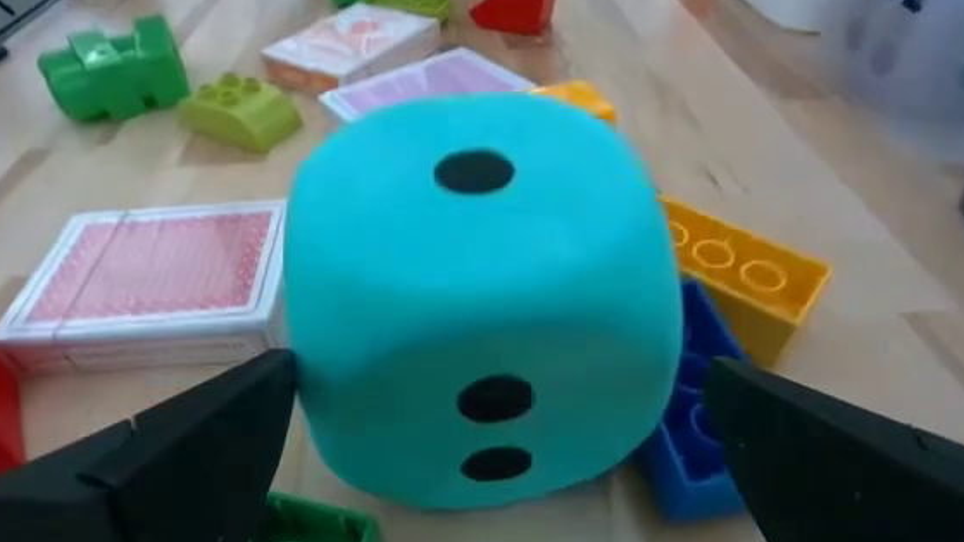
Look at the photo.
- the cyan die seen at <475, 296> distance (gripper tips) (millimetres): 24
